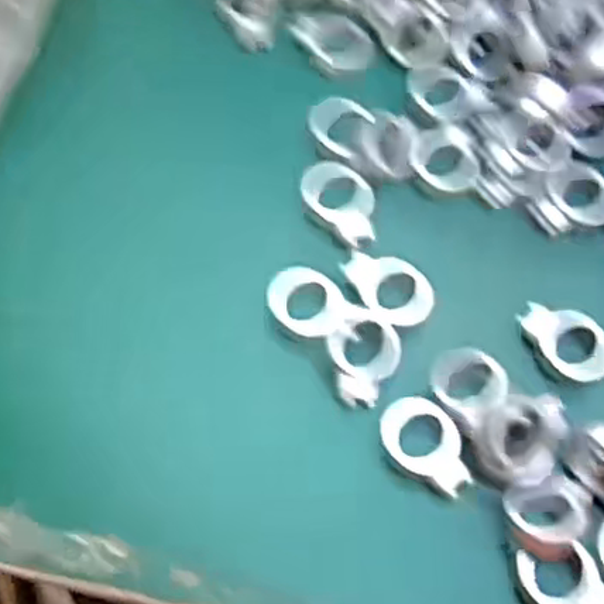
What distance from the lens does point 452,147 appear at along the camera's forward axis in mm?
376

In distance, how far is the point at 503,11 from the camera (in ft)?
1.297

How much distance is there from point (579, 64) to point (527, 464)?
6.66 inches

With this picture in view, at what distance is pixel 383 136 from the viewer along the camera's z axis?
1.224 ft

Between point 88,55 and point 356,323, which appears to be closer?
point 356,323

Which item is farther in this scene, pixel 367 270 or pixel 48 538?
pixel 367 270

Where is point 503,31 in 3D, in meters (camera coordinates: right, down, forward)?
(0.089, -0.119, 0.394)

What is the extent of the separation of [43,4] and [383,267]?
19.0cm

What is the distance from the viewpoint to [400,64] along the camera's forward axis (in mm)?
392

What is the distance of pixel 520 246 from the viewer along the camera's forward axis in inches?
14.42

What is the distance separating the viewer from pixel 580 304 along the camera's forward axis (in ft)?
1.156

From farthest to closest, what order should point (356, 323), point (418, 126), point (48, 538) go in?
point (418, 126) → point (356, 323) → point (48, 538)

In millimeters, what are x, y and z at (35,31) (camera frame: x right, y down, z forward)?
(-115, -117, 388)

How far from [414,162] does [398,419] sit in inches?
4.45

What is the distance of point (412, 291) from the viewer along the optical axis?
1.133ft

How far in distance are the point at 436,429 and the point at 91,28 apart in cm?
23.0

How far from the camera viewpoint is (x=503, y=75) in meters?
0.400

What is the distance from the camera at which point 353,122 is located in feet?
1.209

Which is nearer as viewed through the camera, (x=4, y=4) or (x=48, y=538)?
(x=48, y=538)

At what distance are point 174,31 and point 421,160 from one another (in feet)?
0.416

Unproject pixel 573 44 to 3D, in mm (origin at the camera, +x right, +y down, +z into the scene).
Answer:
(114, -108, 374)

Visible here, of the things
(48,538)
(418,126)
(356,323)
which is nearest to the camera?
(48,538)

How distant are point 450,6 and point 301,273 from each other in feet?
0.475
